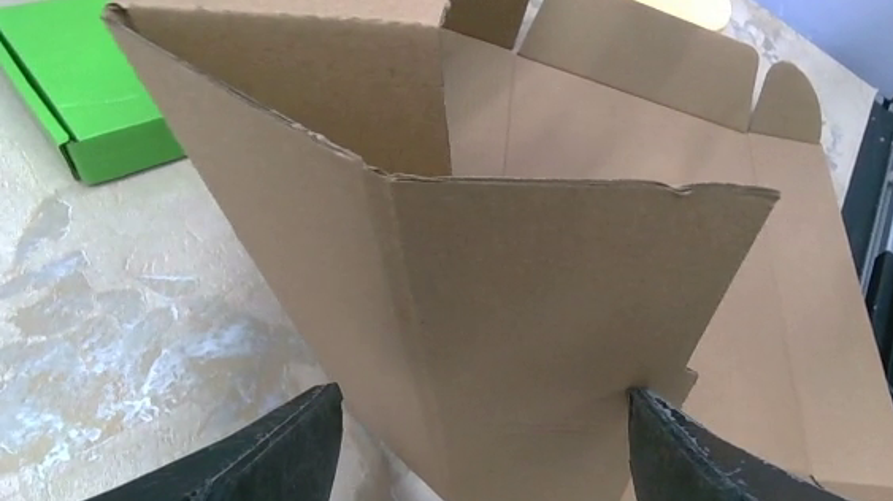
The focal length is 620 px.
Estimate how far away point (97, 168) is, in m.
0.261
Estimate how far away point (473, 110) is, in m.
0.368
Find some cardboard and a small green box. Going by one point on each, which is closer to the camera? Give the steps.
Cardboard: pixel (502, 238), depth: about 10.6 cm
Small green box: pixel (61, 57), depth: about 26.2 cm
Comparison: 10.6 < 26.2
Closer to the camera: cardboard
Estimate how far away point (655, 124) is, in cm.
42.1
